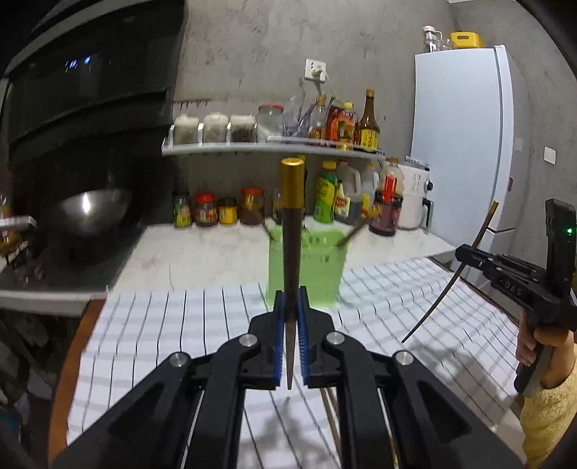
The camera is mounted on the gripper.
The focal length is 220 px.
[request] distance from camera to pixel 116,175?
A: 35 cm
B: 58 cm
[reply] B
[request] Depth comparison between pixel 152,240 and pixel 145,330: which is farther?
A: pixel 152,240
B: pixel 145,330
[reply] A
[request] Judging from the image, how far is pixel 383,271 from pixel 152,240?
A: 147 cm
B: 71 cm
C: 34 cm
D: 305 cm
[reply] B
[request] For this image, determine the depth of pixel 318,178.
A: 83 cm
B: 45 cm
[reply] A
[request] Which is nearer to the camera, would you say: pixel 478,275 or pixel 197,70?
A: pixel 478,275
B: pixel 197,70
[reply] B
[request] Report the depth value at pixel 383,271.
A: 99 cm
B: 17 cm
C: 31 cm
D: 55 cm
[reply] D
